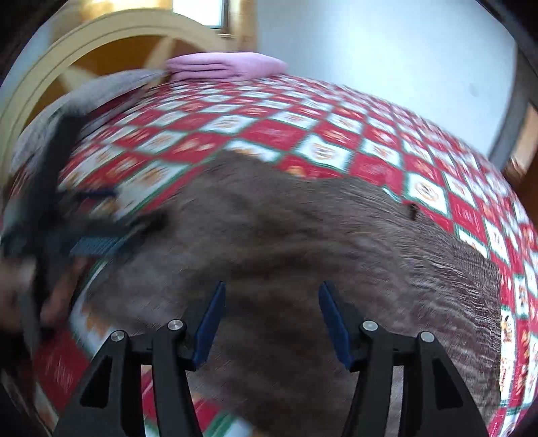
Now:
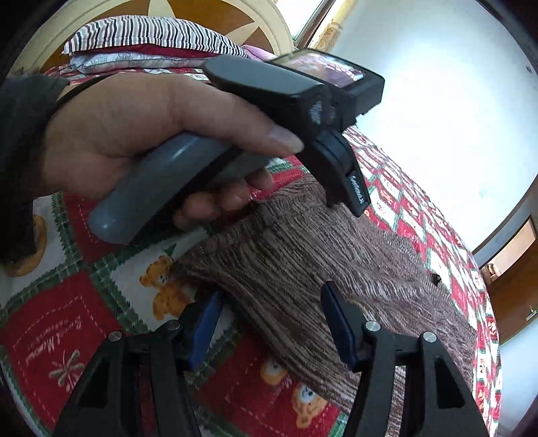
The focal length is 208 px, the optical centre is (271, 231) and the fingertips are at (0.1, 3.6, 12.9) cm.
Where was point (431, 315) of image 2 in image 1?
[397, 268]
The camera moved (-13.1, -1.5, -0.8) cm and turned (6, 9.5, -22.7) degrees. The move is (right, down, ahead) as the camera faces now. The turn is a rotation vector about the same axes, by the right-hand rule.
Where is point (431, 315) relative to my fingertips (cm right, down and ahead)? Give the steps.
Match in image 1: (397, 268)
Lens distortion: too large to triangulate
Depth by eye ≈ 17.6 cm
Right of the camera ≈ 19.1 cm
Down from the camera ≈ 10.0 cm
From the fingertips = (right, down, depth) − fingertips = (19.1, 10.0, 17.6) − (0.1, 3.6, 12.9) = (19.0, 6.4, 4.7) cm
Between the fingers? no
